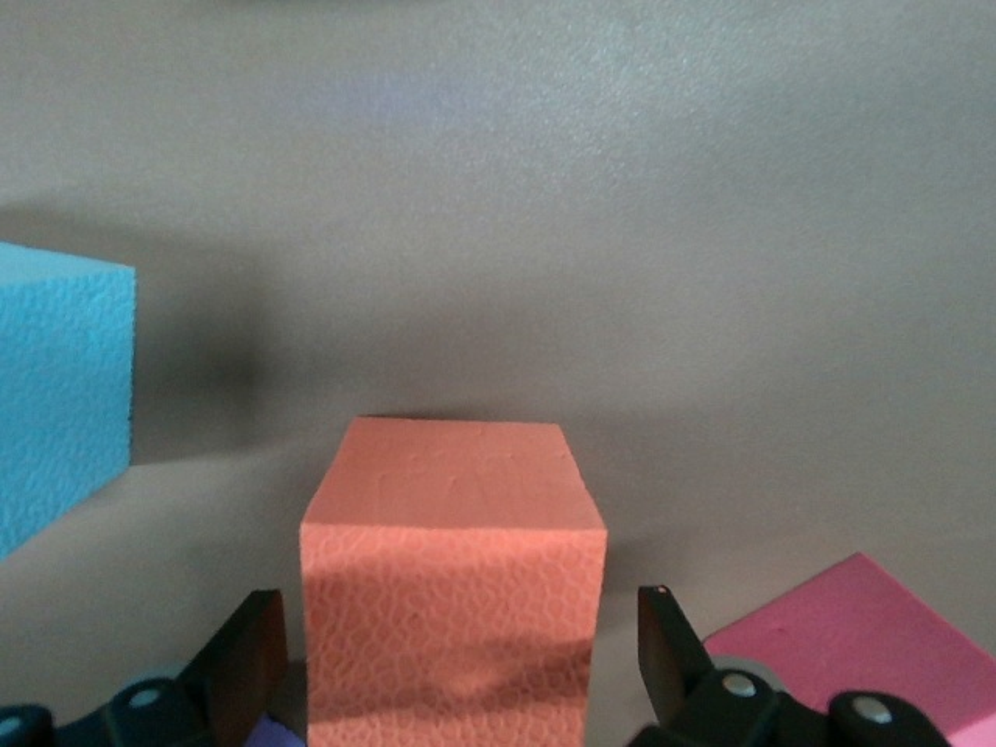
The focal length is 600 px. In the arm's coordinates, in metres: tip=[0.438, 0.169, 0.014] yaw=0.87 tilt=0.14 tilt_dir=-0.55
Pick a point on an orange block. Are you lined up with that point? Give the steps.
Orange block: at (450, 599)
Where the gripper would land: (462, 595)
Error right in the image ~ 0.000 m
Error up in the image ~ 0.028 m
Image right, in the arm's axes = (cos(yaw), sin(yaw)) = (cos(0.87), sin(0.87)) = (0.645, 0.764)
Image up, in the arm's axes = (-sin(yaw), cos(yaw)) = (-0.764, 0.645)
Move = error right * image right + error up * image up = 0.000 * (0.645, 0.764) + 0.028 * (-0.764, 0.645) = (-0.021, 0.018) m
Goal = tip + move = (0.438, 0.169) + (-0.021, 0.018) = (0.417, 0.187) m
Distance to move = sqrt((-0.021)**2 + 0.018**2) = 0.028 m
Lined up (within 0.02 m)? 0.028 >= 0.02, so no
